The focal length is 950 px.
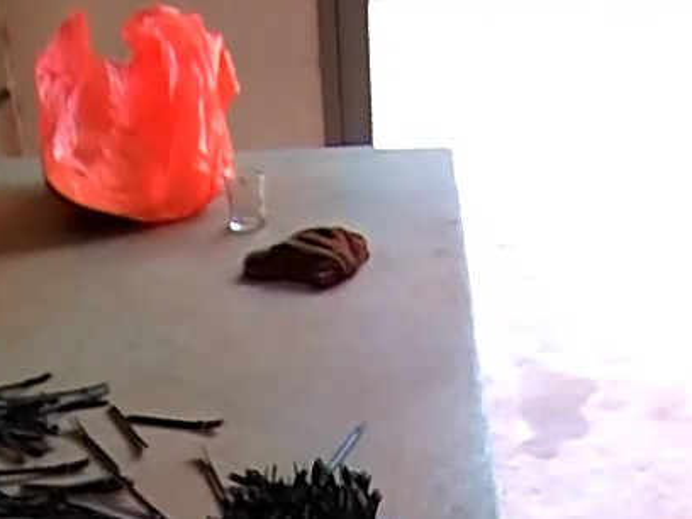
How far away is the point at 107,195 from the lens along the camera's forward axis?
1.199 meters

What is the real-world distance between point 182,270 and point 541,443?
866mm

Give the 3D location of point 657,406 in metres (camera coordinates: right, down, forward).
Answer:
(0.566, 0.267, 1.758)

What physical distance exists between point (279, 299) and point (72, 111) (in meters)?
0.414

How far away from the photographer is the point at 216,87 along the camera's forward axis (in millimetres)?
1258

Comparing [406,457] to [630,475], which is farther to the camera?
[630,475]

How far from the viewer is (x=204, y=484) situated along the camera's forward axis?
0.735m

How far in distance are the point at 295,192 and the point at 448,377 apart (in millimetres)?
421

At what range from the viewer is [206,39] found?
4.214 ft

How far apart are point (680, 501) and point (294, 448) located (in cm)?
98.9

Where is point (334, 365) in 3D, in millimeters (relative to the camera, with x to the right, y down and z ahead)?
(-11, 100, 901)

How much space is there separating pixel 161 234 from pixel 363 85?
568mm

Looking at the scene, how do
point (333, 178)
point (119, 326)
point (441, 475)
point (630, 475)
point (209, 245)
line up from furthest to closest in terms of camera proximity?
point (630, 475) > point (333, 178) > point (209, 245) > point (119, 326) > point (441, 475)

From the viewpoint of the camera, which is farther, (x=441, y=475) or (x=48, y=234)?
(x=48, y=234)

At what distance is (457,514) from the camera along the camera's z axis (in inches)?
27.92

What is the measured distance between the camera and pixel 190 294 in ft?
3.274

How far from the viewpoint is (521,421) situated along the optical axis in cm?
173.6

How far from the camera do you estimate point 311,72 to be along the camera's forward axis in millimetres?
1778

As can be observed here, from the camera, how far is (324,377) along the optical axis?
0.884 metres

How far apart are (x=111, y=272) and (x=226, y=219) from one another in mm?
183

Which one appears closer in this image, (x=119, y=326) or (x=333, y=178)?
(x=119, y=326)

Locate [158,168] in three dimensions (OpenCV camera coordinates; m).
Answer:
(-0.240, -0.116, 1.207)

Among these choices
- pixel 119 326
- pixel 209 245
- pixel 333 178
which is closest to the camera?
pixel 119 326
